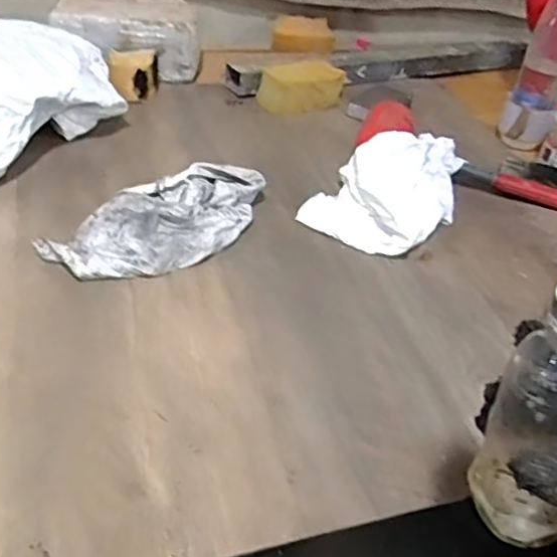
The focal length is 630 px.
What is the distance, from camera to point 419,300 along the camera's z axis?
2.347 feet

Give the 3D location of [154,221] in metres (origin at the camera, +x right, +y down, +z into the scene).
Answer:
(-0.138, -0.063, 0.700)

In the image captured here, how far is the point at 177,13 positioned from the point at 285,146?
0.979 feet

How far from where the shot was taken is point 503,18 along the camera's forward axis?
1.421 m

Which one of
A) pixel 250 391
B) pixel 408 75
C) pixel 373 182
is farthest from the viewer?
pixel 408 75

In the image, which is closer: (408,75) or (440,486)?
(440,486)

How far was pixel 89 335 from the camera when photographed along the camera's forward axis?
0.615 metres

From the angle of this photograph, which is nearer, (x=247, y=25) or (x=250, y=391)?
(x=250, y=391)

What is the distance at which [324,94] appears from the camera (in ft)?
3.496

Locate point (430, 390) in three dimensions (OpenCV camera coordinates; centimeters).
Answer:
(15.0, 11.1, 61.8)

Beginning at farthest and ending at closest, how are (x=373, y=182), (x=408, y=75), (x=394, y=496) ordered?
(x=408, y=75), (x=373, y=182), (x=394, y=496)

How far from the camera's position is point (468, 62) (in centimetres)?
131.0

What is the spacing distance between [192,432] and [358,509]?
0.153m

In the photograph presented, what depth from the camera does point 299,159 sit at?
3.081 ft

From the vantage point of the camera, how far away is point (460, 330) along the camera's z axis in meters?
0.695

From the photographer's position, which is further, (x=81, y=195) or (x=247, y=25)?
(x=247, y=25)

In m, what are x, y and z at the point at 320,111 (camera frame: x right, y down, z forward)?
(0.069, -0.278, 1.061)

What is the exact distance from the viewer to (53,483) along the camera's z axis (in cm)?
48.8

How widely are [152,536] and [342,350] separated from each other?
26.8 centimetres

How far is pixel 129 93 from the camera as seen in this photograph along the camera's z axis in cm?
100.9

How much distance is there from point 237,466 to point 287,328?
176 millimetres

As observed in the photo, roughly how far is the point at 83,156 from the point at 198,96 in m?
0.248

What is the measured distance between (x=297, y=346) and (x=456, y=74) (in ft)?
2.903
